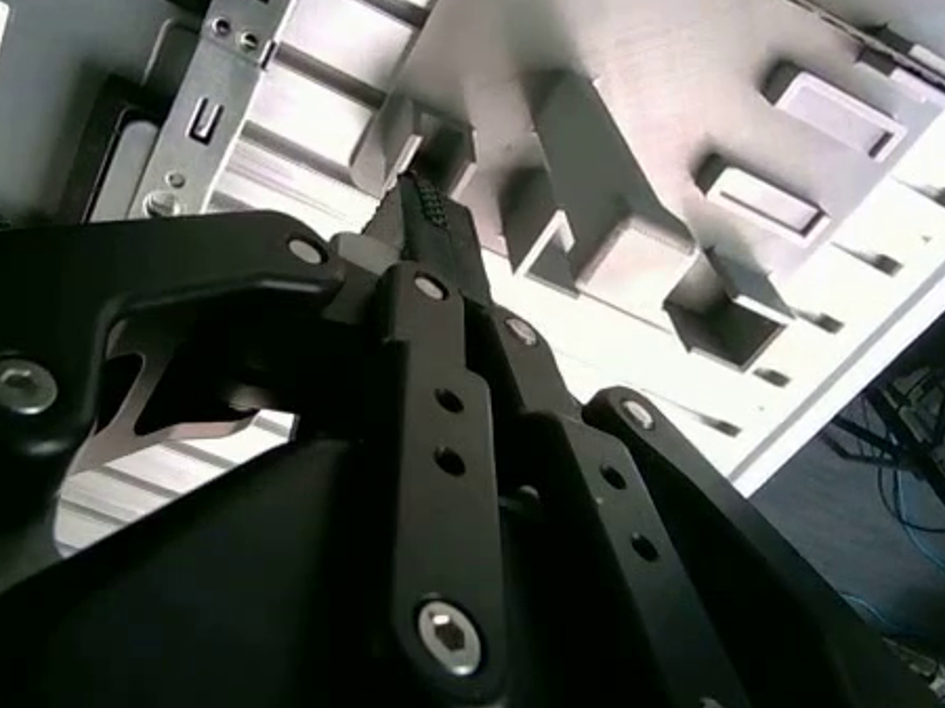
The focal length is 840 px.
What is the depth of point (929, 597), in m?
1.706
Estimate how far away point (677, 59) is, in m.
0.348
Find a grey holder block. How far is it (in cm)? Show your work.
Position in the image: (733, 330)
Edge pixels: (692, 351), (763, 273)
Apparent span = √((763 − 692)² + (351 − 273)²) = 105 px
Physical span ≈ 5.0 cm
Distance from the camera = focal length × physical span ÷ apparent span = 840 × 5.0 ÷ 105 = 40.0 cm
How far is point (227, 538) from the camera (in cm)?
7.5
